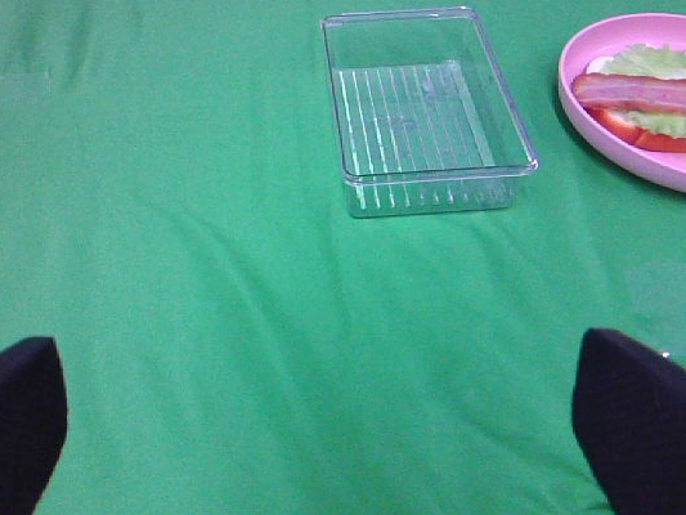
Depth reading at pixel column 102, row 394?
[a] 38cm
[b] 19cm
-> [a] 38cm
Relative to the camera, is pixel column 624, row 348 nearer than pixel column 287, row 348?
[a] Yes
[b] No
-> [a] Yes
Tell me how far it is between pixel column 287, row 348 and pixel column 653, row 346.
[a] 35cm
[b] 23cm
-> [b] 23cm
Which is farther from the spot the photo was taken from, pixel column 202, row 474 or pixel column 653, row 346?
[a] pixel column 653, row 346
[b] pixel column 202, row 474
-> [a] pixel column 653, row 346
Measure pixel column 102, row 394 to pixel column 202, row 474, straight line.
[a] 13cm
[b] 8cm
-> [b] 8cm
Report the depth value at pixel column 547, row 419.
[a] 38cm
[b] 14cm
[c] 23cm
-> [a] 38cm
